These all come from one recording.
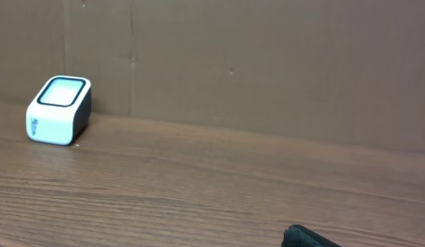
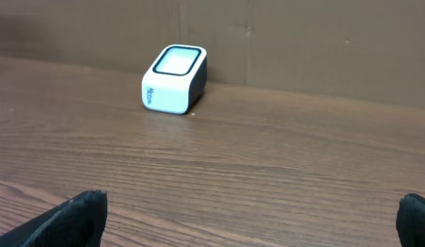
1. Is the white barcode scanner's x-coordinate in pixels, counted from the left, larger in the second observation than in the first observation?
yes
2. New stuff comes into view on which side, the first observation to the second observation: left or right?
left
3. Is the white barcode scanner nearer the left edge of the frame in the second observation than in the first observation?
no
